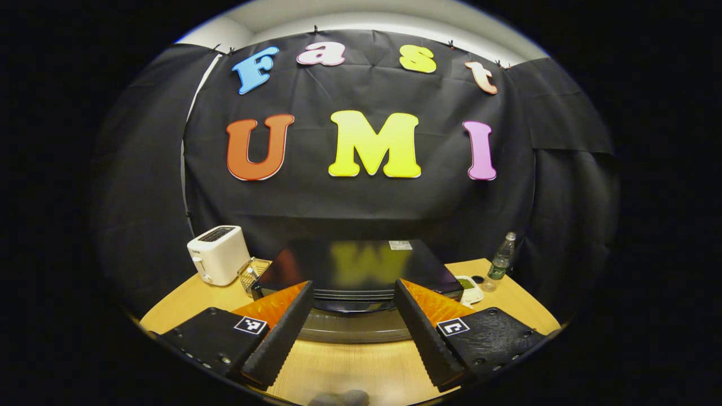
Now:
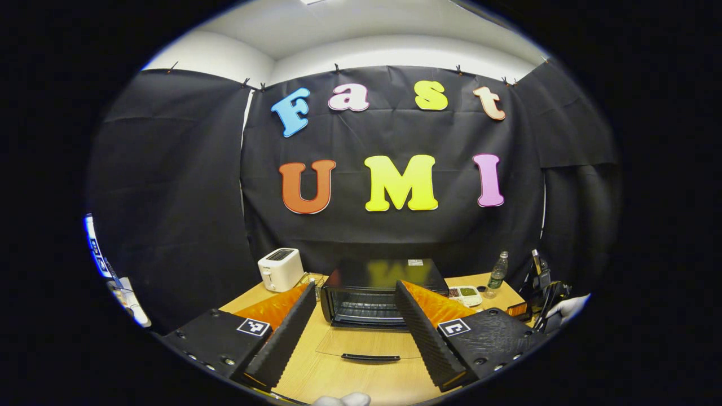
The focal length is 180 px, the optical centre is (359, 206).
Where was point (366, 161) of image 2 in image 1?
[333, 116]
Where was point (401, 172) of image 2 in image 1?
[377, 130]
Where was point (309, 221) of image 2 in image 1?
[257, 191]
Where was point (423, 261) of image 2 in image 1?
[411, 244]
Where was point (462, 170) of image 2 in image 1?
[450, 135]
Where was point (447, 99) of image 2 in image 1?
[436, 64]
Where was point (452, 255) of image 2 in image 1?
[435, 235]
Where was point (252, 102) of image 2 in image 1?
[215, 66]
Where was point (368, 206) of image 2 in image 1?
[331, 170]
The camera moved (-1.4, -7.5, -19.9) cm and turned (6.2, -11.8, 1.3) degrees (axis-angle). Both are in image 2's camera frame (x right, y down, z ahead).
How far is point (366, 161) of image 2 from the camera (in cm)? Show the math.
Match in image 1: (333, 116)
Lens distortion: too large to triangulate
Estimated depth ~ 85.4 cm
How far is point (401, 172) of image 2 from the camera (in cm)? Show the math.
Match in image 1: (377, 130)
Lens distortion: too large to triangulate
Estimated depth ~ 82.9 cm
